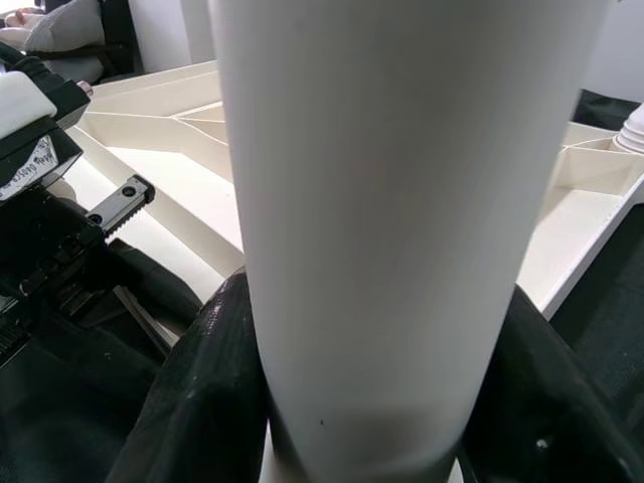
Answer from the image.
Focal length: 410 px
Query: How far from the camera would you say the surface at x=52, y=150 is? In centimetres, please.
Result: 12.0 centimetres
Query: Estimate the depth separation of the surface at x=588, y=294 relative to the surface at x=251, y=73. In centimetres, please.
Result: 17.4 centimetres
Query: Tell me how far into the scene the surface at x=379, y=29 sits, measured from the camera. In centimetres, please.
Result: 4.1 centimetres
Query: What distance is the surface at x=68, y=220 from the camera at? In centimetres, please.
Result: 15.3 centimetres
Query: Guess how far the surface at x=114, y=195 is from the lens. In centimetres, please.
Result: 17.5 centimetres
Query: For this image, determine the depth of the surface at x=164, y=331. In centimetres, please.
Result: 18.3 centimetres
